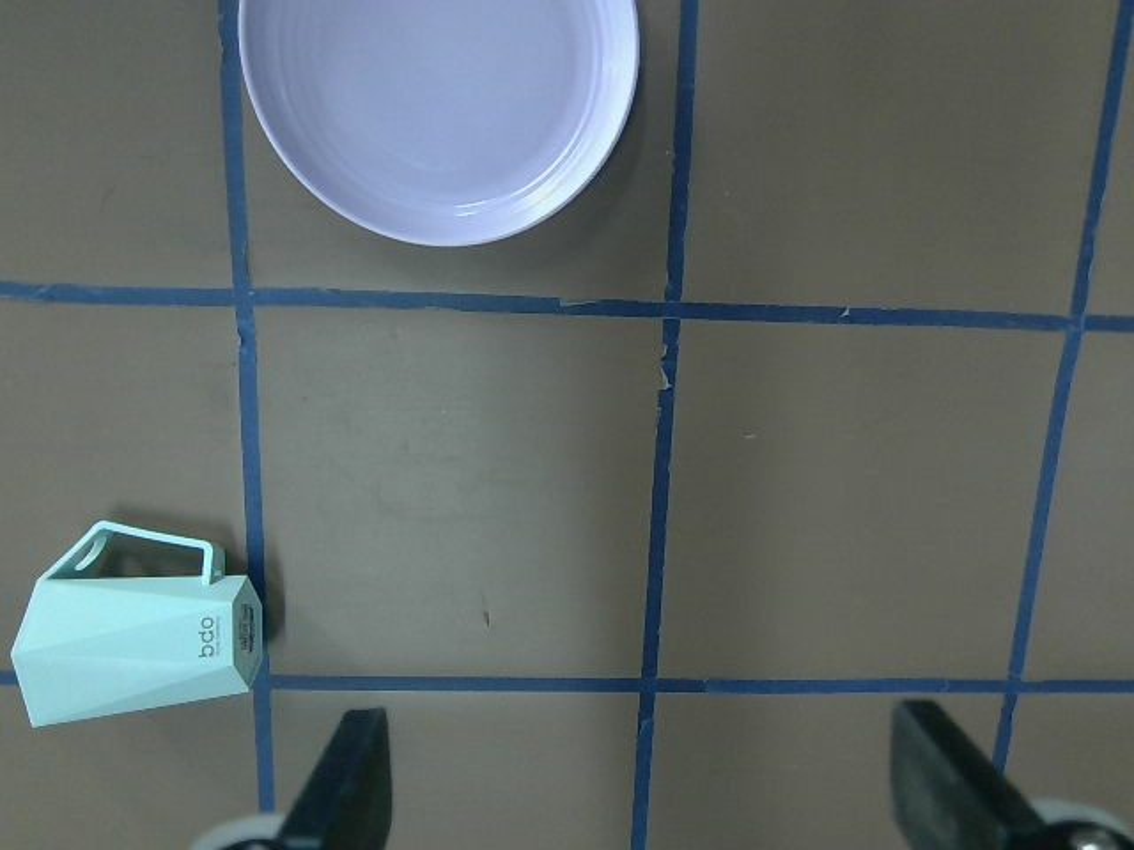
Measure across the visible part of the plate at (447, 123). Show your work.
Physical size ≈ 18.4 cm
Edge pixels: (261, 123), (624, 123)
Size in pixels = 624 - 261 = 363 px
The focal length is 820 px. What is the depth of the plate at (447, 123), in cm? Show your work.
Distance from the camera = focal length × physical size / size in pixels = 820 × 18.4 / 363 = 41.6 cm
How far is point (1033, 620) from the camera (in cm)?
52.9
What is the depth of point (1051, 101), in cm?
45.7
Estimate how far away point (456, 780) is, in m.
0.533
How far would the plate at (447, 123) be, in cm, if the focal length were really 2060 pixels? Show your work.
Distance from the camera = focal length × physical size / size in pixels = 2060 × 18.4 / 363 = 104.4 cm
